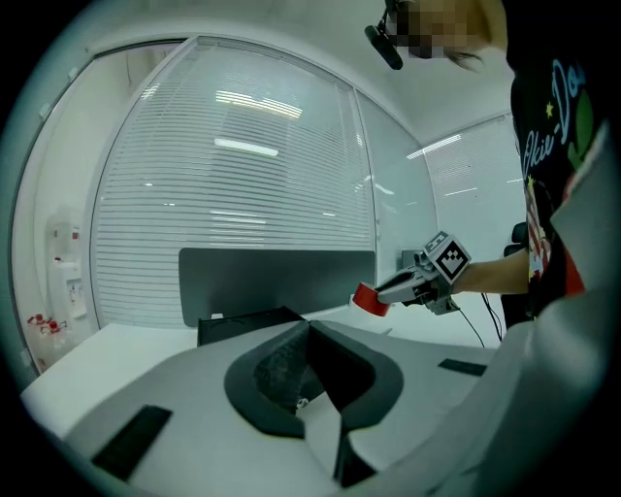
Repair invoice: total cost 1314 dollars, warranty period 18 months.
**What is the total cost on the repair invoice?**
The total cost is 1314 dollars.

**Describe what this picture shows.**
A wide-angle view of a white table in a room with glass walls and blinds, where a person in a black printed T-shirt uses a device with a square black-and-white marker to hold a round red object.

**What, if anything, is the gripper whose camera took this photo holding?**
Its dark jaws at the bottom of the view do not appear to be holding anything.

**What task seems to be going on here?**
Someone seems to be moving a round red object over a white table with a hand-held gripper.

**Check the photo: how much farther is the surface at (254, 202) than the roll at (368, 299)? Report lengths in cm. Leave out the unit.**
19.6

